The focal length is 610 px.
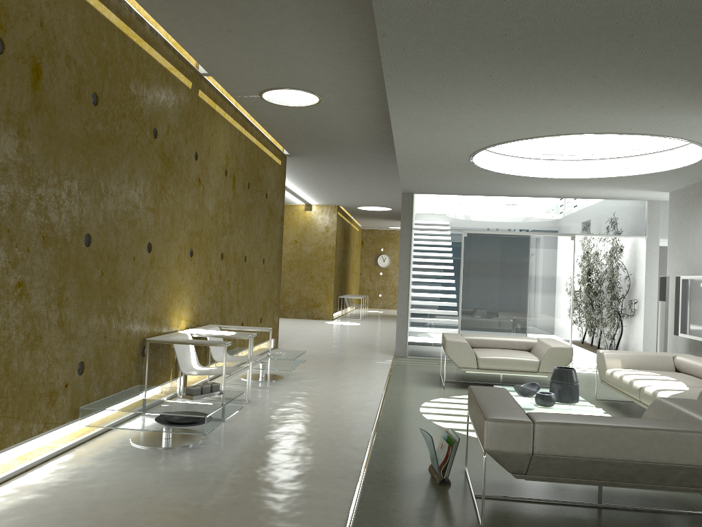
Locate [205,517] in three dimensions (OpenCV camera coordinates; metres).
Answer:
(-0.75, 1.31, 3.15)

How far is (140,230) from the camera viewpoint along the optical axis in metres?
5.09

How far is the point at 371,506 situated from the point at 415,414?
2426 millimetres

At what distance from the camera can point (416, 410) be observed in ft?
19.4

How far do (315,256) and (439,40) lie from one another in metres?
14.0

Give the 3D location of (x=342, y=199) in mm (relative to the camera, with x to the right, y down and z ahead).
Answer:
(-226, -1689, 16019)

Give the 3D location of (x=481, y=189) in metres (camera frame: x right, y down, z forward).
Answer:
(2.00, -1.14, 9.30)

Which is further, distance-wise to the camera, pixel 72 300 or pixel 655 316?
pixel 655 316

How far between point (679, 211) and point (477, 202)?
2916mm

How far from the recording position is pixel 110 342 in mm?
4662

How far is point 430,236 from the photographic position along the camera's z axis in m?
10.0

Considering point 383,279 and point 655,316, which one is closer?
point 655,316

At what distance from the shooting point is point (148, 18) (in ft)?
16.7

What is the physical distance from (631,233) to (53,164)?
28.3ft

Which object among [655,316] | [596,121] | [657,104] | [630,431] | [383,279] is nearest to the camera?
[630,431]

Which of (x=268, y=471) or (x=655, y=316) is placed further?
(x=655, y=316)

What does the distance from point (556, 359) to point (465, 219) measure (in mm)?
3452

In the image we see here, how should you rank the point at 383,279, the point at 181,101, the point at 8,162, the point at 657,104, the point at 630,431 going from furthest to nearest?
the point at 383,279, the point at 181,101, the point at 657,104, the point at 8,162, the point at 630,431

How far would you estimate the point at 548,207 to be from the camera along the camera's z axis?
9829mm

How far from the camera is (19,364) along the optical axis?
3598mm

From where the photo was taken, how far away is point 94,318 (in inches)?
174

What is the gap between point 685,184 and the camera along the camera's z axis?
8.11 m

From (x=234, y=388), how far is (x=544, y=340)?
387 cm
